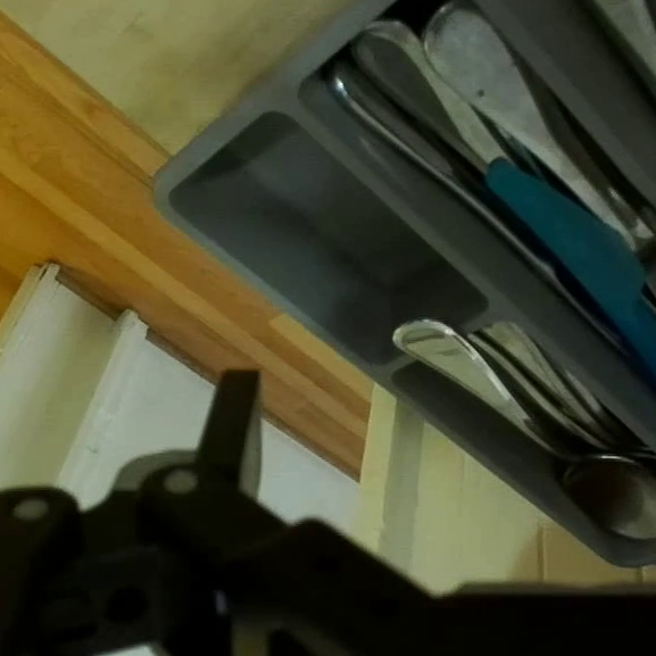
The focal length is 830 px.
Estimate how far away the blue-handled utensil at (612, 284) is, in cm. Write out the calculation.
Actual size: about 2.3 cm
Opposite edges: (592, 302), (639, 263)
Apparent size = sqrt((639 - 592)^2 + (302 - 263)^2) = 61 px
Distance from the camera = focal length * actual size / apparent size = 830 * 2.3 / 61 = 31.3 cm
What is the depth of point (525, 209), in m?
0.286
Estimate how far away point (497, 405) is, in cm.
33.6
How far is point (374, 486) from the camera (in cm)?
82.1
